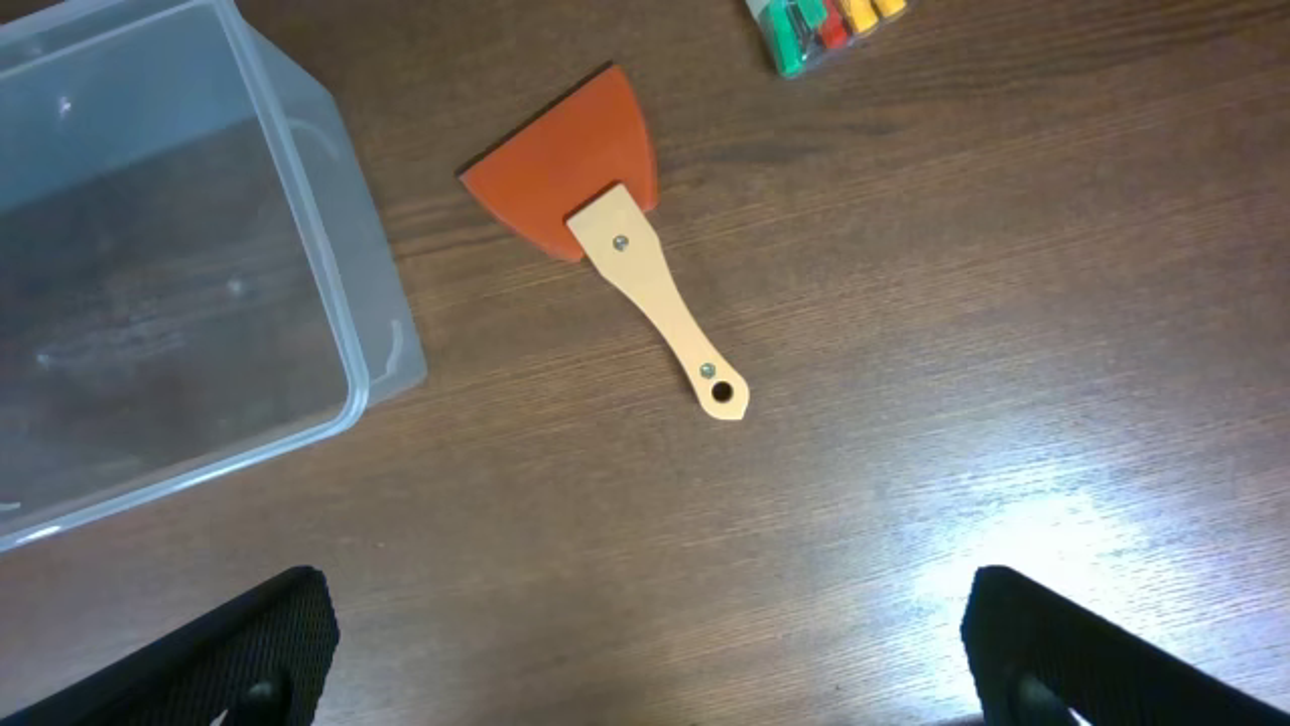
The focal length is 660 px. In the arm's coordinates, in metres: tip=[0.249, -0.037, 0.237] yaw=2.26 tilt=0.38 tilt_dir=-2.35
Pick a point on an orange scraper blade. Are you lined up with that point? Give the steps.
Orange scraper blade: pixel (579, 152)
Going straight down, the gripper lands at: (661, 403)
Offset right in the image: about -0.042 m
Offset up in the image: about 0.128 m
Image right, in the arm's axes = (cos(yaw), sin(yaw)) = (cos(2.26), sin(2.26)) = (-0.636, 0.772)
Image up, in the arm's axes = (-sin(yaw), cos(yaw)) = (-0.772, -0.636)
Move = offset right * image right + offset up * image up = -0.042 * (-0.636, 0.772) + 0.128 * (-0.772, -0.636) = (-0.072, -0.114) m
Target = tip + move = (0.249, -0.037) + (-0.072, -0.114) = (0.177, -0.151) m
Distance to move = sqrt((-0.072)^2 + (-0.114)^2) = 0.135 m
Lined up (within 0.02 m)? 0.135 >= 0.02, so no
